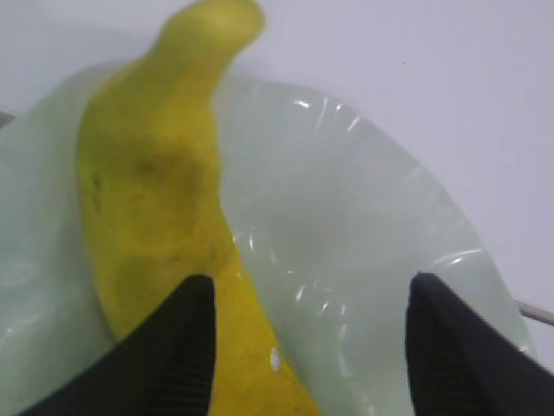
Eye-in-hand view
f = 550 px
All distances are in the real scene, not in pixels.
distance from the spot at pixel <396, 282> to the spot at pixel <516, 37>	223 mm.
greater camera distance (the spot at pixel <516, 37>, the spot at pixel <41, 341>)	The spot at pixel <516, 37>.
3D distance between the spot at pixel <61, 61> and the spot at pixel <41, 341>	92 mm.
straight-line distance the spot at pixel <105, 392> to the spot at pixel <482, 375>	53 mm.
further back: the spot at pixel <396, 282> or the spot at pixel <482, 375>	The spot at pixel <396, 282>.
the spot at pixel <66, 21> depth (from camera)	195 mm.
